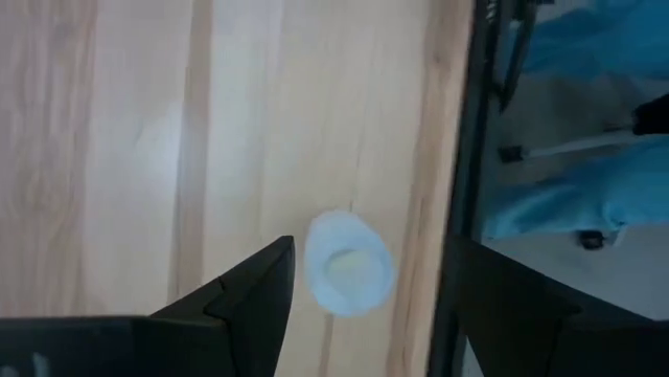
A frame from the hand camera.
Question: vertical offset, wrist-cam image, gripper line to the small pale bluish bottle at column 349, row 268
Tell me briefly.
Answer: Approximately 0.5 in down.

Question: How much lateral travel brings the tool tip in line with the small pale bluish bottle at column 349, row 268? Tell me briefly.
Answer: About 0.2 in left, I think.

